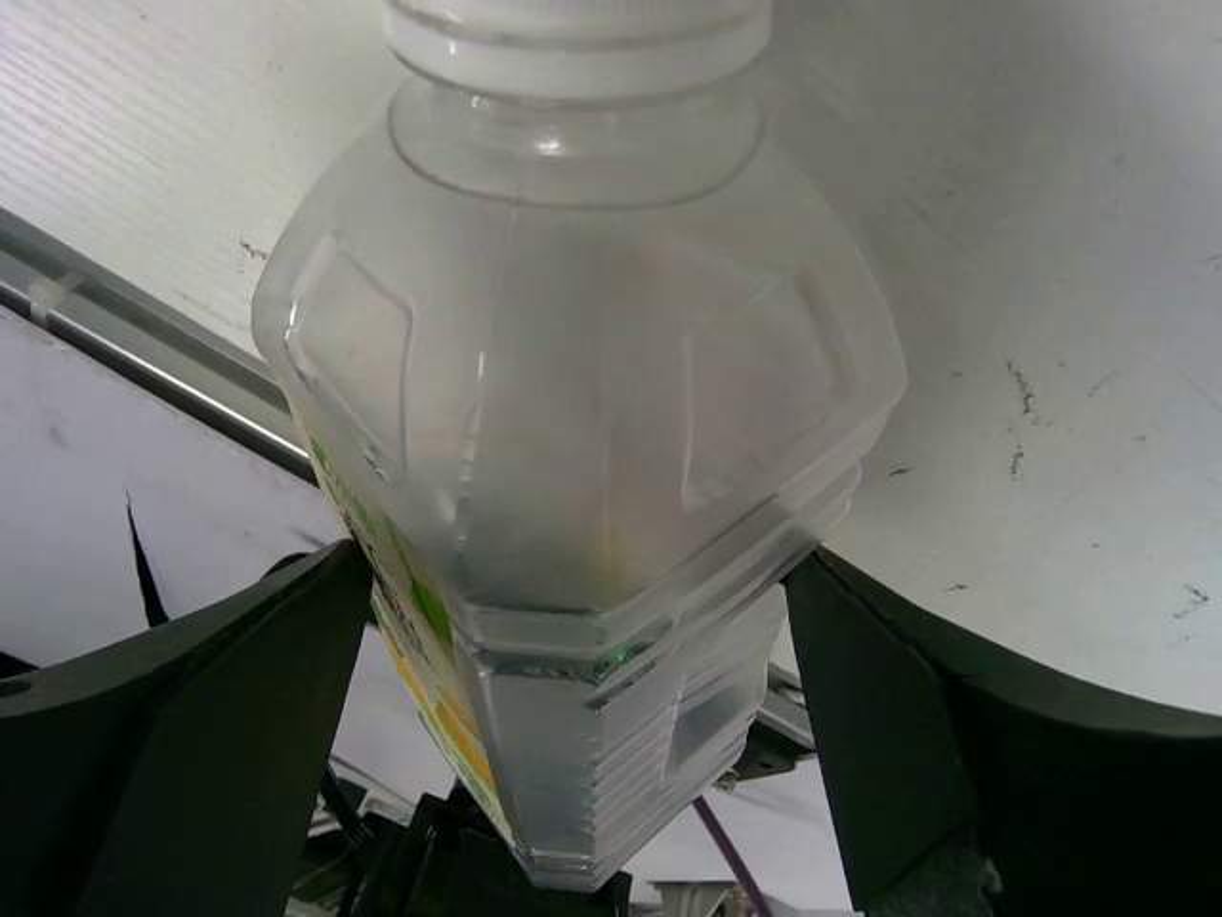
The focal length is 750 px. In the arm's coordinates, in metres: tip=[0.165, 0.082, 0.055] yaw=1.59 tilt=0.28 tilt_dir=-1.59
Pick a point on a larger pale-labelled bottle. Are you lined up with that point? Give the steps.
Larger pale-labelled bottle: pixel (573, 383)
Where the gripper would land: (644, 381)
Error right in the image ≈ 0.003 m
Error up in the image ≈ 0.054 m
Image right, in the arm's axes = (cos(yaw), sin(yaw)) = (cos(1.59), sin(1.59)) = (-0.019, 1.000)
Image up, in the arm's axes = (-sin(yaw), cos(yaw)) = (-1.000, -0.019)
Move = error right × image right + error up × image up = 0.003 × (-0.019, 1.000) + 0.054 × (-1.000, -0.019) = (-0.054, 0.002) m
New position = tip + move = (0.165, 0.082) + (-0.054, 0.002) = (0.111, 0.084) m
Distance to move = √((-0.054)² + 0.002²) = 0.054 m
Lined up (within 0.02 m)? 0.054 ≥ 0.02, so no
